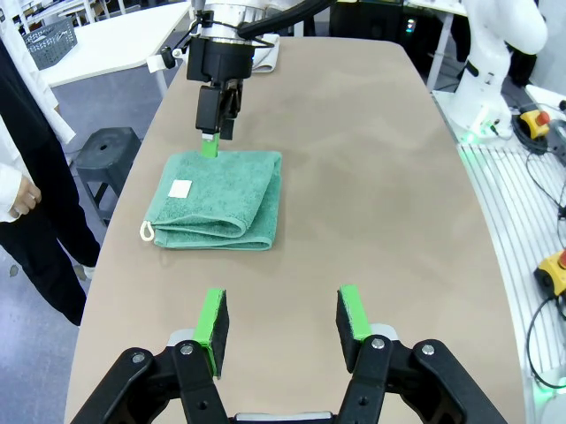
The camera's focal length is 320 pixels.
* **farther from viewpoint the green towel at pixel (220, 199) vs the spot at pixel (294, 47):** the spot at pixel (294, 47)
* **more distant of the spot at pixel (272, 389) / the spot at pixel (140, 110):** the spot at pixel (140, 110)
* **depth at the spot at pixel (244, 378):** 33.3 centimetres
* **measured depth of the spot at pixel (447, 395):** 7.6 centimetres
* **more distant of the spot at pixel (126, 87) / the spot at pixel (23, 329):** the spot at pixel (126, 87)
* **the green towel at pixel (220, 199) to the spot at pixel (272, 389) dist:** 26.4 centimetres
